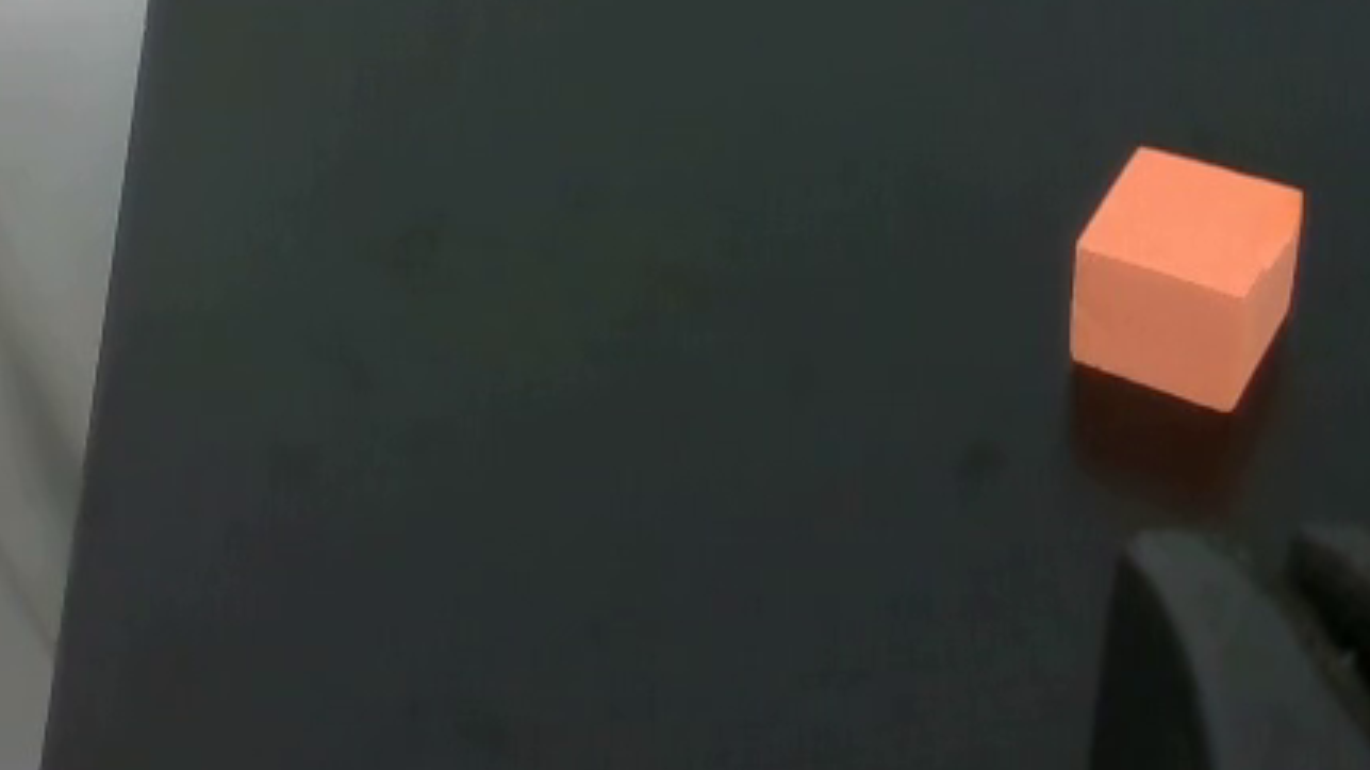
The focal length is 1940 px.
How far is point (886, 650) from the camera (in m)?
0.41
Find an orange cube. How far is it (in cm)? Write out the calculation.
Pixel: (1186, 273)
Edge pixels: (1151, 389), (1213, 168)
Span in pixels = sqrt((1213 - 1151)^2 + (389 - 168)^2) = 230 px
Physical span: about 5.4 cm
Depth = focal length * physical span / span in pixels = 1940 * 5.4 / 230 = 45.5 cm
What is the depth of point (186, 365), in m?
0.51
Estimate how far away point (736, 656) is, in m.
0.42
